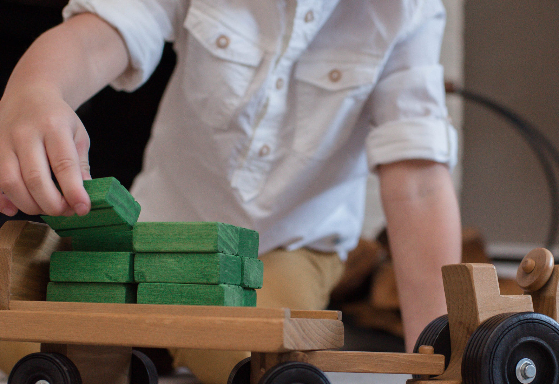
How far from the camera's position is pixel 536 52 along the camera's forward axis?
2.37 m

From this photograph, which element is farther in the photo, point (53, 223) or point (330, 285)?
point (330, 285)

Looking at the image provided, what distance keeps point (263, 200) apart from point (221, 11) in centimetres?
27

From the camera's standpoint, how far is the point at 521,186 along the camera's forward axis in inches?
91.2

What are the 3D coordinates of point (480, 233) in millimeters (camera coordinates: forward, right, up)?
(2193, 631, -128)

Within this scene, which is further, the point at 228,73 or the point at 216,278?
the point at 228,73

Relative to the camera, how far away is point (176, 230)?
57 centimetres

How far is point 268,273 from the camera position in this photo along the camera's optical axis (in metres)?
1.11

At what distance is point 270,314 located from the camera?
1.65 feet

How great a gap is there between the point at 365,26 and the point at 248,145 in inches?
9.3

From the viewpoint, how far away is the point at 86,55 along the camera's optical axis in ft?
2.61

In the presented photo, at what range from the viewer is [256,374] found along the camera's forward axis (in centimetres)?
57

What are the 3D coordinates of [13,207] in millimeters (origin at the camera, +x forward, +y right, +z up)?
(584, -208, -13)

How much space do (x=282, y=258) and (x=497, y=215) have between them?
138 centimetres

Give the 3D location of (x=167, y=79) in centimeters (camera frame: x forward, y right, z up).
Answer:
(195, -29, 30)

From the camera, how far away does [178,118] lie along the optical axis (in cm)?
112

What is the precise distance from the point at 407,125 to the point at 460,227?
150 mm

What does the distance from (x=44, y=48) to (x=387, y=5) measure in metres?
0.48

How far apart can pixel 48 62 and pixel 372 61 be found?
17.6 inches

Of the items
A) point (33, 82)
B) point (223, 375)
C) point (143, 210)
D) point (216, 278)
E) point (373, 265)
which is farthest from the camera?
point (373, 265)

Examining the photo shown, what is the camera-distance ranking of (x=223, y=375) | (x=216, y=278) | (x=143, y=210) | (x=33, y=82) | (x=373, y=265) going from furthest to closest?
(x=373, y=265) > (x=143, y=210) > (x=223, y=375) > (x=33, y=82) > (x=216, y=278)

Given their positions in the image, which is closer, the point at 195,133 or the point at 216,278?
the point at 216,278

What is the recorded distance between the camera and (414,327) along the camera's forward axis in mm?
875
